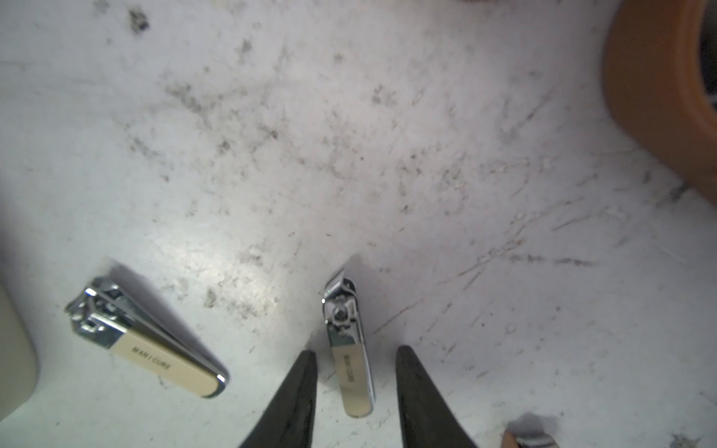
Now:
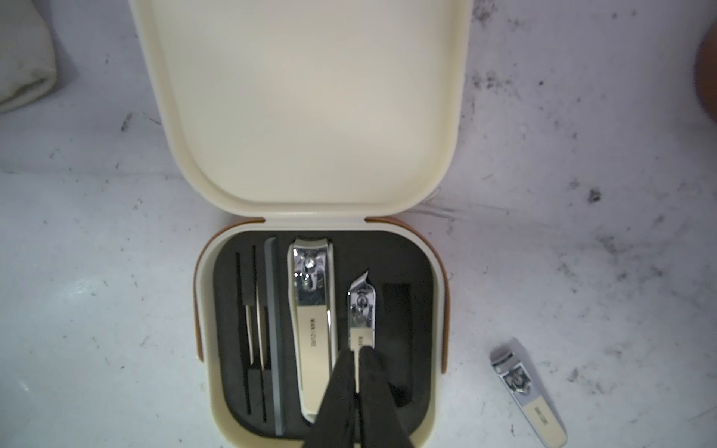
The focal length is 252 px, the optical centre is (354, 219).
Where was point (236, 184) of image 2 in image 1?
out of view
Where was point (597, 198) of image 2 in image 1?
[144, 25]
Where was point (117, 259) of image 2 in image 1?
out of view
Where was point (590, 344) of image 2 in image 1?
[217, 252]
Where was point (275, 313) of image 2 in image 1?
out of view
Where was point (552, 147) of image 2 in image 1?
out of view
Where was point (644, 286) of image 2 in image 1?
[258, 157]
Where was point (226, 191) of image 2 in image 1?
out of view
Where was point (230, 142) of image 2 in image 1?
out of view
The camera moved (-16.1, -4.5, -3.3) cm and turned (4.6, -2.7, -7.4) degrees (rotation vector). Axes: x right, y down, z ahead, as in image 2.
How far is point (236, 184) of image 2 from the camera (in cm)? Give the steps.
In image 1: out of view, so can't triangulate
Estimated depth ≈ 10.3 cm
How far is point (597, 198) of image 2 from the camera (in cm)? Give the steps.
In image 1: (144, 25)
Lens distortion: small, but non-square pixels can throw off triangulation
Estimated depth ≈ 11.4 cm
